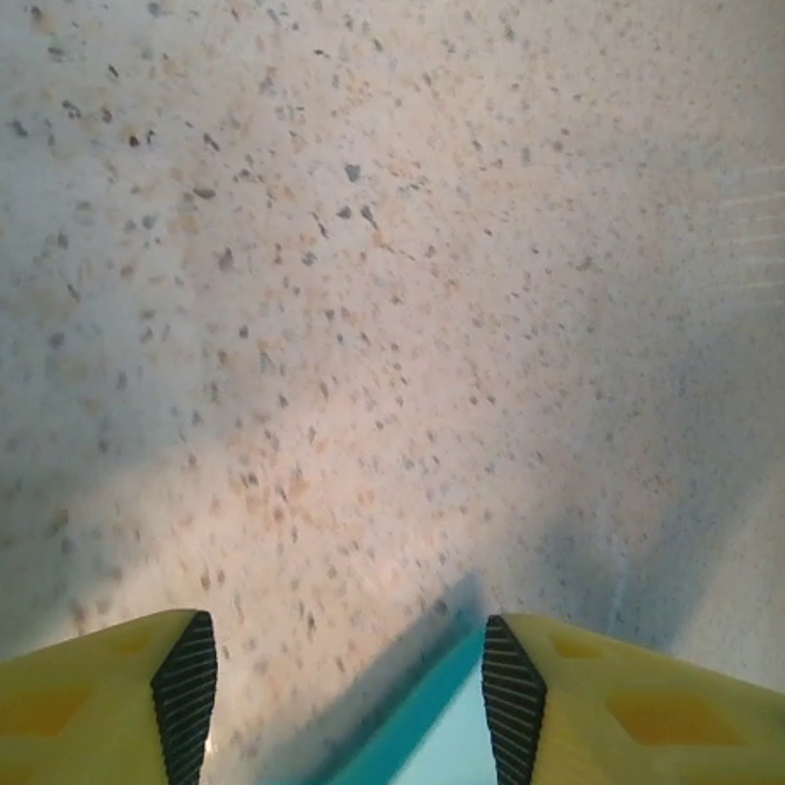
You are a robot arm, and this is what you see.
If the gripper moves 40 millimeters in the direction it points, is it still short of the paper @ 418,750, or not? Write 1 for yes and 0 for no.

0

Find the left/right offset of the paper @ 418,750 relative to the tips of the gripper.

Right: 15 millimeters.

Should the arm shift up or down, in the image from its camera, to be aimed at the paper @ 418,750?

Down.

